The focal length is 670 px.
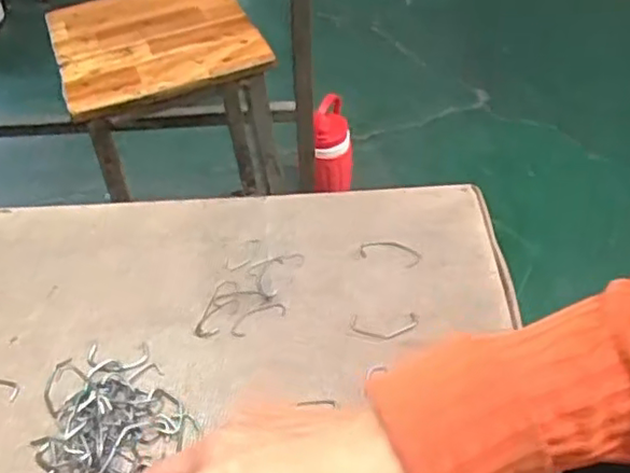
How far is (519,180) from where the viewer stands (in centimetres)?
175.6

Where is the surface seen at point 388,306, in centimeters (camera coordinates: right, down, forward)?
(4.7, 4.5, 43.1)

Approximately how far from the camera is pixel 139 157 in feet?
5.216

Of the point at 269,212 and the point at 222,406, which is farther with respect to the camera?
the point at 269,212

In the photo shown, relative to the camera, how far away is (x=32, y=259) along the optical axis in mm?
468

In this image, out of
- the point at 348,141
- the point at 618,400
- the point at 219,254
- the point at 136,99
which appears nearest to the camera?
the point at 618,400

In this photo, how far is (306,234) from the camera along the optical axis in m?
0.476

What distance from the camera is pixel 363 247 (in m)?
0.465

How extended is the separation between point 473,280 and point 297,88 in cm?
77.1

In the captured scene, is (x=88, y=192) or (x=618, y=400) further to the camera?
(x=88, y=192)

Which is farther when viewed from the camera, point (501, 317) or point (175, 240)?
point (175, 240)

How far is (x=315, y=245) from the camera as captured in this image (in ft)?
1.541

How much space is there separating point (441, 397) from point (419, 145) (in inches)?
61.90

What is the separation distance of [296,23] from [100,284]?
2.268ft

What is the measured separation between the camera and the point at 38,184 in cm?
175.0

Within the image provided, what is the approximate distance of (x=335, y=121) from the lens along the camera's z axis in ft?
5.000

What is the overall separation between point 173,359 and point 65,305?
9.0 centimetres

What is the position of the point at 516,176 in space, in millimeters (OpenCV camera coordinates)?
(518, -155, 1758)

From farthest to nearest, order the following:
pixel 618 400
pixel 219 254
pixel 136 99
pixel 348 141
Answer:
pixel 348 141 → pixel 136 99 → pixel 219 254 → pixel 618 400

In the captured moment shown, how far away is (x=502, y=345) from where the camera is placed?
0.284 meters

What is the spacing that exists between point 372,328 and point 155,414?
0.463 ft

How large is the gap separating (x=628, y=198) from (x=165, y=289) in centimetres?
156.7

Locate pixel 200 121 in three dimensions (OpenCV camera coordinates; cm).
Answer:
(-23.3, -23.5, 136.1)
